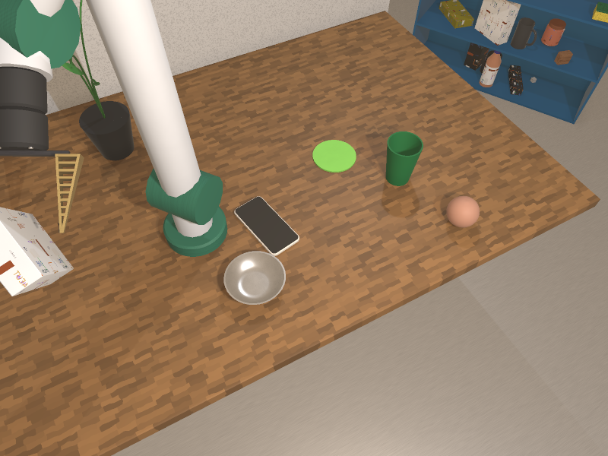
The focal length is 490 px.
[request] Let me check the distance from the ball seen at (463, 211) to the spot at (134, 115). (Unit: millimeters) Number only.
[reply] 650
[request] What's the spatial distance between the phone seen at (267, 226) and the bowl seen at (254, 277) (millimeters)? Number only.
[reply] 125
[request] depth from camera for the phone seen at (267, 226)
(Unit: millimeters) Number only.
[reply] 1041
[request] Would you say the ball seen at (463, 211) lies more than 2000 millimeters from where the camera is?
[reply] Nope
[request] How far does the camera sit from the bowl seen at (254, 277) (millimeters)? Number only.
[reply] 972
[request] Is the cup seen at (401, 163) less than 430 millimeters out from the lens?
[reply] Nope
